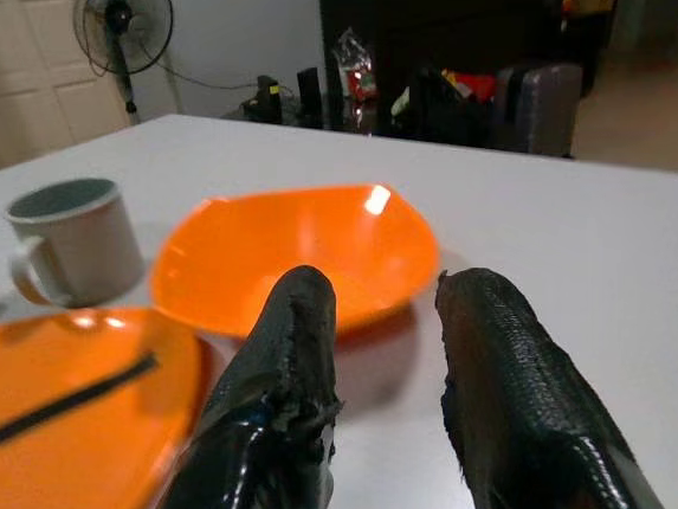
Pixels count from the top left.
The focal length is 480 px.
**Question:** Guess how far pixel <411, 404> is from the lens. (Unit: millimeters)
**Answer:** 274 millimeters

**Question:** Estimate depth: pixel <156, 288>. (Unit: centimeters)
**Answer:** 31.1 centimeters

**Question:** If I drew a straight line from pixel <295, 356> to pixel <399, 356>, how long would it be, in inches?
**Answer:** 9.7 inches

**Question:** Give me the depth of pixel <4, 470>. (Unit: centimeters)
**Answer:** 25.9 centimeters

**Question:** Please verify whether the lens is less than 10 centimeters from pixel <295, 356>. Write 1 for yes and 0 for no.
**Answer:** 1

